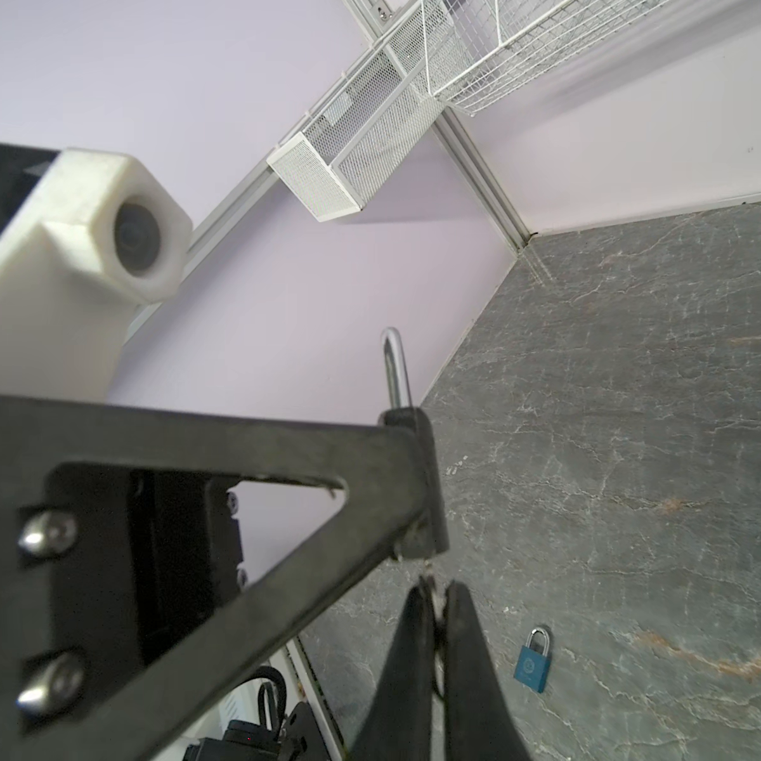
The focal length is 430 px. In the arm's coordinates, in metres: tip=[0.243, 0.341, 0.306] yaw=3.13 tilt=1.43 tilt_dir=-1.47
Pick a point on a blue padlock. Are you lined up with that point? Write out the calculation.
Blue padlock: pixel (536, 661)
Spot straight below the gripper: (430, 610)
Gap right in the image: about -0.119 m (measured in the arm's xy plane; from this camera angle, the point appears right of the landing spot)
Gap up in the image: about 0.098 m (measured in the arm's xy plane; from this camera angle, the point appears below the landing spot)
Image right, in the arm's axes = (cos(yaw), sin(yaw)) = (cos(3.13), sin(3.13)) = (-1.000, 0.012)
Image up, in the arm's axes = (-sin(yaw), cos(yaw)) = (-0.012, -1.000)
Move = gap right * image right + gap up * image up = -0.119 * (-1.000, 0.012) + 0.098 * (-0.012, -1.000) = (0.118, -0.099) m
Goal = tip + move = (0.243, 0.341) + (0.118, -0.099) = (0.361, 0.242) m
Distance to move = sqrt(0.118^2 + (-0.099)^2) = 0.154 m
Lined up (within 0.02 m)? 0.154 >= 0.02, so no
